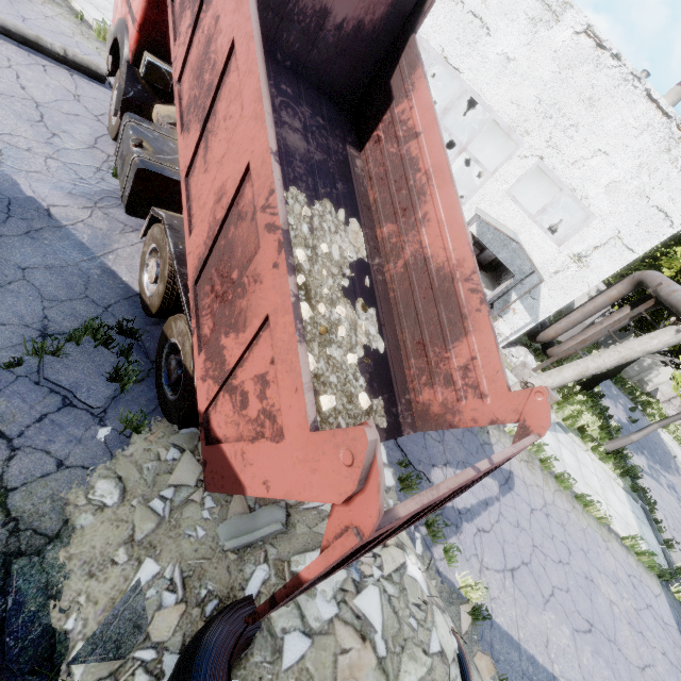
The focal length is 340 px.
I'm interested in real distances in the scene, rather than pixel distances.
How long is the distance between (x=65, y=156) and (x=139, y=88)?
5.67 ft

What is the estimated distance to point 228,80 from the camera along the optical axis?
110 inches

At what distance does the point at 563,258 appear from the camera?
38.9 ft

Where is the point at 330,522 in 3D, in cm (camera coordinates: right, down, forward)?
(-5, 98, 183)

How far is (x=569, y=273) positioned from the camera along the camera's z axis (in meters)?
12.0

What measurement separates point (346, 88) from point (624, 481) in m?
16.8

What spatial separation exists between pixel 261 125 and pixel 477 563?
23.7 ft

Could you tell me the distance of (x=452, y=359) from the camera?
450 centimetres

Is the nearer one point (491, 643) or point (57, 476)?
point (57, 476)

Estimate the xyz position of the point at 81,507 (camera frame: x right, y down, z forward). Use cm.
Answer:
(-247, 159, 325)

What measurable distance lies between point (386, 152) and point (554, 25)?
878 centimetres

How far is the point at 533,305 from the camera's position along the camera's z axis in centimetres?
1288

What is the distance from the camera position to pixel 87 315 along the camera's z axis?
445 centimetres

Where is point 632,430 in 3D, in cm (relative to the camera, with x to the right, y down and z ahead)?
(1705, 525, 1988)

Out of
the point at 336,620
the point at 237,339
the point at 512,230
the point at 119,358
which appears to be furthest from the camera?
the point at 512,230

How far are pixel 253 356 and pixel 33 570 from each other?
8.82 ft

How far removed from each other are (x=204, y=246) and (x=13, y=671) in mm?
3525

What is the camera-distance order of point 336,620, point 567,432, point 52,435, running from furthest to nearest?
point 567,432 > point 52,435 > point 336,620

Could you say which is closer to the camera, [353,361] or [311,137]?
[353,361]

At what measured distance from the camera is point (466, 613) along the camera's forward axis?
205 inches

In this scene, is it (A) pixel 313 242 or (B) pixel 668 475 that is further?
(B) pixel 668 475

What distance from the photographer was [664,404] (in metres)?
33.1

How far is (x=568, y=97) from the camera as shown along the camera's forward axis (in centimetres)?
1000
